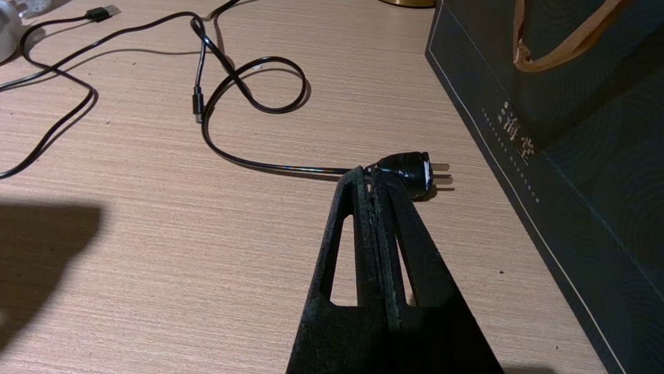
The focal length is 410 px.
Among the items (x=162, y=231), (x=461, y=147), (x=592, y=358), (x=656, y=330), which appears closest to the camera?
(x=656, y=330)

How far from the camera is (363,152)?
311 mm

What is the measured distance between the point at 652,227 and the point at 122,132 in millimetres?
344

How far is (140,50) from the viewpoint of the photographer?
0.392 meters

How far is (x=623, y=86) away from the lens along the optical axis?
0.594ft

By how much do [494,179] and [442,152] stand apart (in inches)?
1.69

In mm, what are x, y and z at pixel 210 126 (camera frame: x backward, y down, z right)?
(-327, -48, -97)

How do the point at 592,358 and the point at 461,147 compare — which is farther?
the point at 461,147

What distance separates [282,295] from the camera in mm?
233

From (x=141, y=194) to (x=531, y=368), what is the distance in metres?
0.264

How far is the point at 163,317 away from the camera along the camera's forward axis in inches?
8.82

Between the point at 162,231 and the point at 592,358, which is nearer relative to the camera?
the point at 592,358

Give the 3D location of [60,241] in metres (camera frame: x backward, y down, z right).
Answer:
(-0.255, 0.035, -0.172)

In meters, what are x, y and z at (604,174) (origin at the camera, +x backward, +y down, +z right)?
(-0.198, -0.006, 0.134)

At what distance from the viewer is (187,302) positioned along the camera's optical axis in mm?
230

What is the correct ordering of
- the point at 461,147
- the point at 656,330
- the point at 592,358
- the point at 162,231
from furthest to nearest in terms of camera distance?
the point at 461,147 > the point at 162,231 > the point at 592,358 > the point at 656,330

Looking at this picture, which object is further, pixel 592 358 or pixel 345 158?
pixel 345 158

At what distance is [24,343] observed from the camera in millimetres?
213

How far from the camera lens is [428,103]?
34.8 centimetres

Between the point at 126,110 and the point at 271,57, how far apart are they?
0.136m

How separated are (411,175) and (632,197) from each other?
0.121 meters

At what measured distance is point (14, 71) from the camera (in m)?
0.371

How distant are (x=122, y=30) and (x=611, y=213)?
44.6 cm
